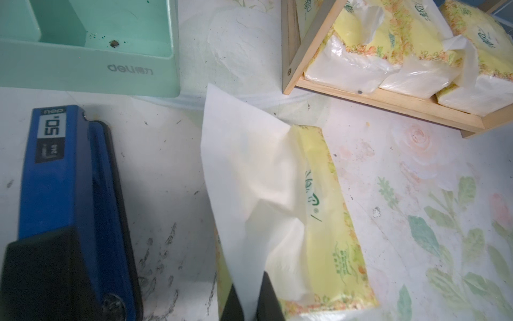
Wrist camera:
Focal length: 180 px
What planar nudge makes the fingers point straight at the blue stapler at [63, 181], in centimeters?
10.1 cm to the left, 4.0 cm up.
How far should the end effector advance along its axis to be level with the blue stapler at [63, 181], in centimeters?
2.3 cm.
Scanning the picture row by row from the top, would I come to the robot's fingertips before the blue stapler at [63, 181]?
No.
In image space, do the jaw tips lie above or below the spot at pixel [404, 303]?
Above.
